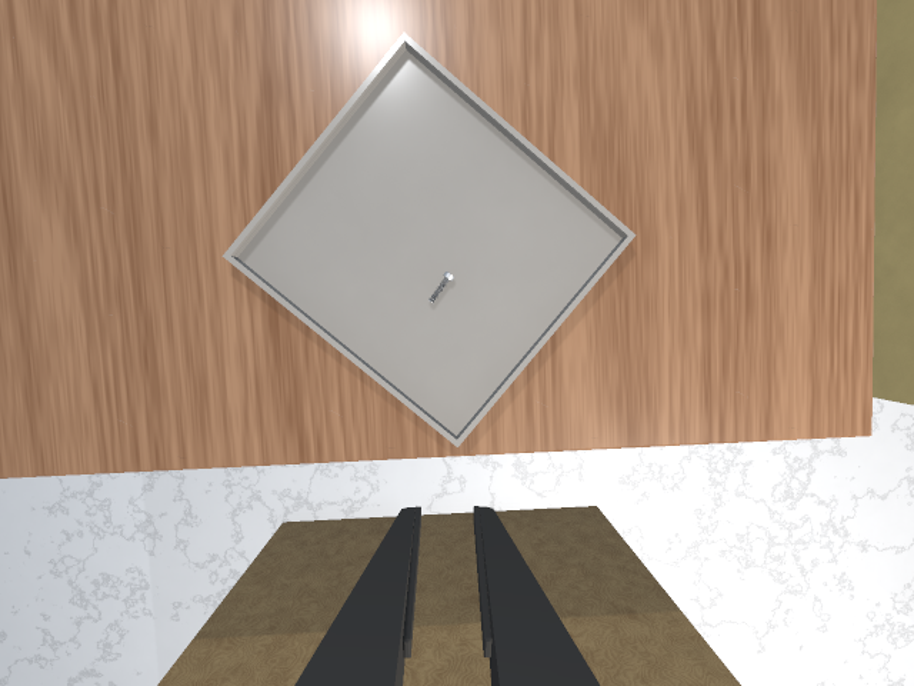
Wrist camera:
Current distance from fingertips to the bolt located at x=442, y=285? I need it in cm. about 24.9 centimeters
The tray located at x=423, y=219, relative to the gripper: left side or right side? left
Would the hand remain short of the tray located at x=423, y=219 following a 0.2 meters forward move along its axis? yep
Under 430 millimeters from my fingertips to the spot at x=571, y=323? yep
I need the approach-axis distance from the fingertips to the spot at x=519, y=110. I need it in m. about 0.293 meters
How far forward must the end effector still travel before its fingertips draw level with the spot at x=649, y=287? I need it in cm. about 25.8 centimeters
